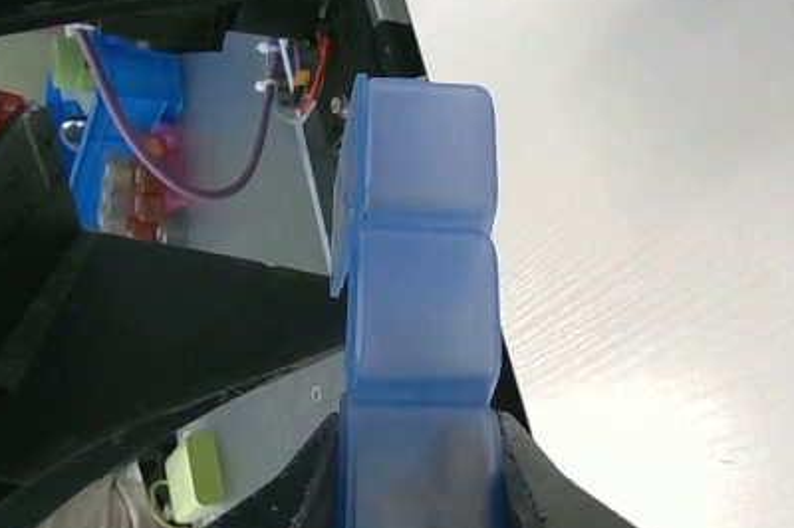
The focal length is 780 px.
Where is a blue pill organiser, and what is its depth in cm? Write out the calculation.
Location: (413, 197)
Opposite edges: (346, 341), (499, 340)
Apparent span = sqrt((499 - 346)^2 + (341 - 340)^2) = 153 px
True span: about 2.3 cm
Depth = focal length * true span / apparent span = 780 * 2.3 / 153 = 11.7 cm
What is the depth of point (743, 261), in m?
0.268
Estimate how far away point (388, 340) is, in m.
0.114
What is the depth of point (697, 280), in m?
0.285
